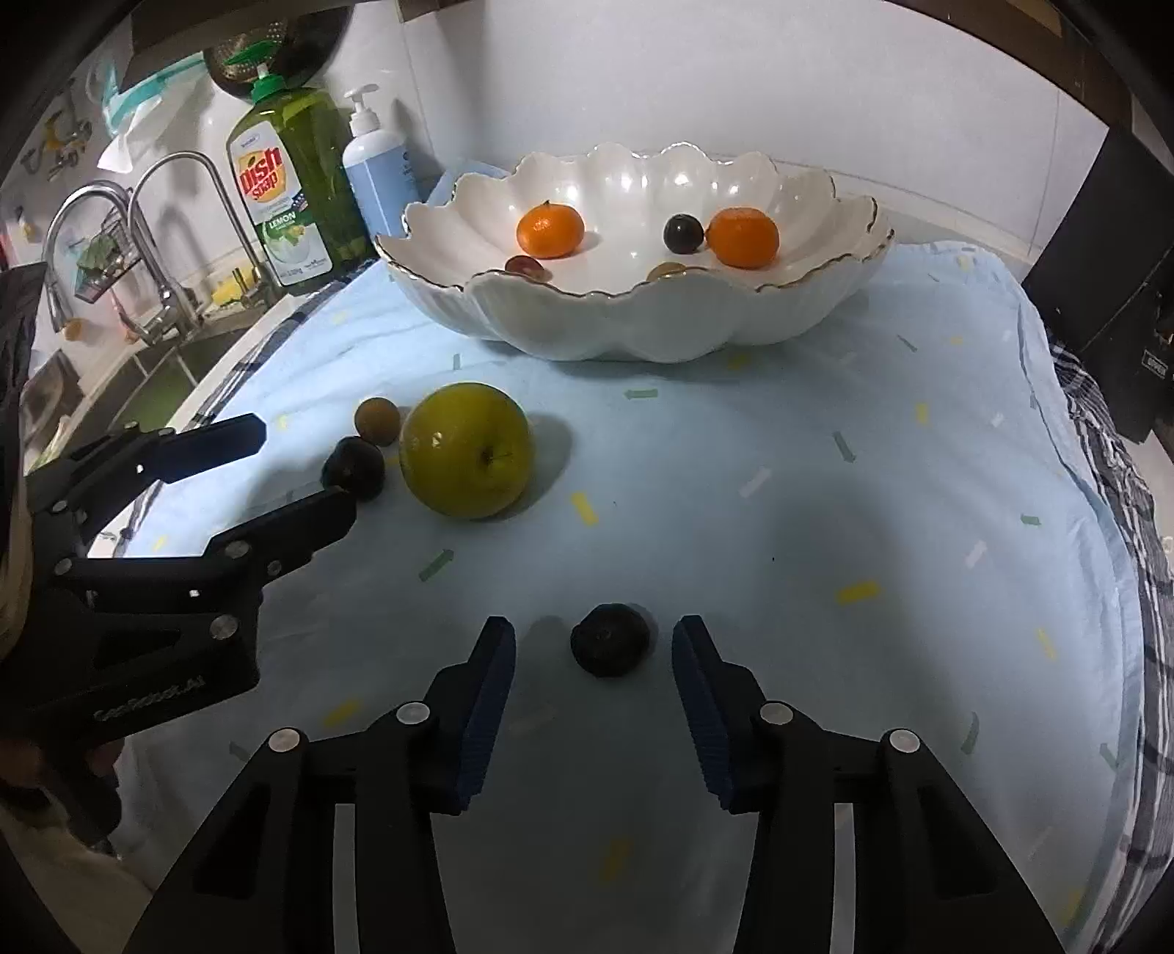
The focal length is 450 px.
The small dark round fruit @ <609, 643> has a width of 0.9 inches.
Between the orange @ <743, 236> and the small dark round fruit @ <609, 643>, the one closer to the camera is the small dark round fruit.
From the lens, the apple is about 5.4 inches away.
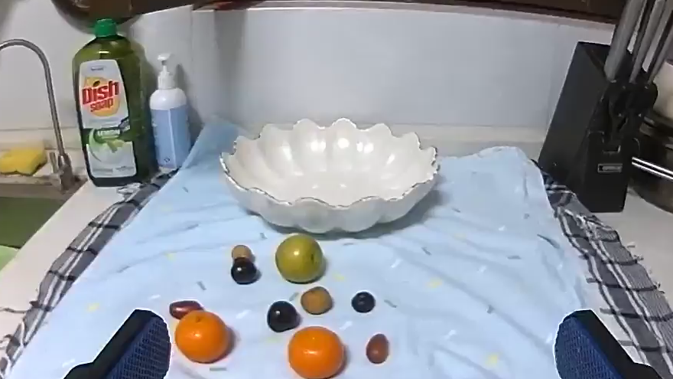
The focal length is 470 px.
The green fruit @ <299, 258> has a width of 1.9 inches.
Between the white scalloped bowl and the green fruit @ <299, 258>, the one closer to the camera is the green fruit.
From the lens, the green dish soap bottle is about 24.3 inches away.
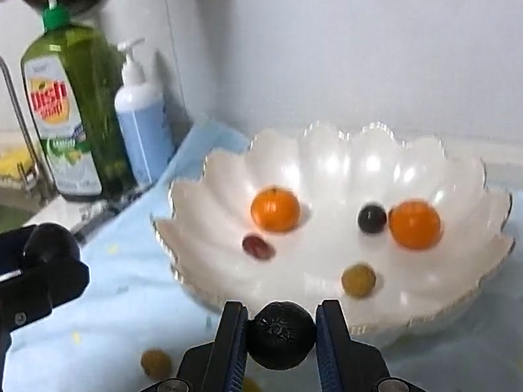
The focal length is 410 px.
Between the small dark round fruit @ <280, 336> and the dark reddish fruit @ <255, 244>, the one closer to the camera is the small dark round fruit.
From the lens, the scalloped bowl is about 16.8 inches away.
